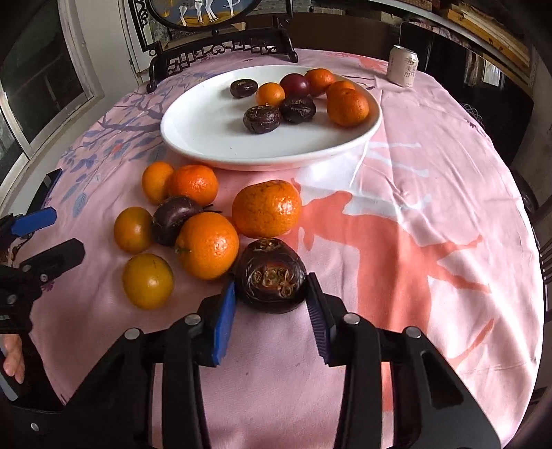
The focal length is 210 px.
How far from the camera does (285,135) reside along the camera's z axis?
204 millimetres

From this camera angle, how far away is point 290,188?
0.437ft

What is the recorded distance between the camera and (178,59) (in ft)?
1.31

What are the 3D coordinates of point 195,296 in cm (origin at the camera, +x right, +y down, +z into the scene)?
(-5.1, 4.6, 12.7)

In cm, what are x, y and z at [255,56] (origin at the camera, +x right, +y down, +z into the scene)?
(-4.7, -45.4, 43.5)

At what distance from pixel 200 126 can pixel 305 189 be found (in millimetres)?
158

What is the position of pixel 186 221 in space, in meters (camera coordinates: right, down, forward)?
(-0.052, -0.002, 0.121)

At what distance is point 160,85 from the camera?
1.352 ft

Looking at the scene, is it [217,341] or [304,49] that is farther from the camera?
[304,49]

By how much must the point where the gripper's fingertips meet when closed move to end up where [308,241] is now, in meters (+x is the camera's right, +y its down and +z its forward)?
(0.023, -0.025, 0.015)

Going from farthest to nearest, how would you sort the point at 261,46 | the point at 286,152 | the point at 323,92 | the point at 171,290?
the point at 261,46 > the point at 323,92 > the point at 286,152 > the point at 171,290

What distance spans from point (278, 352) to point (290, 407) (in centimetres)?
3.6

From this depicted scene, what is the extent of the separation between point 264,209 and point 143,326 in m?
0.12

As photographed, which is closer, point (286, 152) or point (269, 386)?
point (269, 386)

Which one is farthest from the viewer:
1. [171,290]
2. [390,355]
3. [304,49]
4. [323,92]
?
[304,49]

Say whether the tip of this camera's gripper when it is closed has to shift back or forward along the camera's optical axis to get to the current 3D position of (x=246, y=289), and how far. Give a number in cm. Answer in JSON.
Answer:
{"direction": "back", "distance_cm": 2.1}

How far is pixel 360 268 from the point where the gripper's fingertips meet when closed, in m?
0.06

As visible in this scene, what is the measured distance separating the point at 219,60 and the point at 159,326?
2.002 feet

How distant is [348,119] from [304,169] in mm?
77

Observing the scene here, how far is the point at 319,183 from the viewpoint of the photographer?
17.1 centimetres

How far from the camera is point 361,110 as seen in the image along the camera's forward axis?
0.583 ft

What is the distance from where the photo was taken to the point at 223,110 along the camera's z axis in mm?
247

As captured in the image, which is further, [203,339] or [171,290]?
[171,290]

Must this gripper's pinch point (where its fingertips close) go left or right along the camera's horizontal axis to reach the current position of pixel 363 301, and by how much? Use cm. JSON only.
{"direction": "right", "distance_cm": 5.5}

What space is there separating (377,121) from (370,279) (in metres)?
0.15

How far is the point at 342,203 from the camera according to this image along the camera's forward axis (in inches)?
6.24

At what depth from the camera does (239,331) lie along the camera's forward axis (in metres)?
0.12
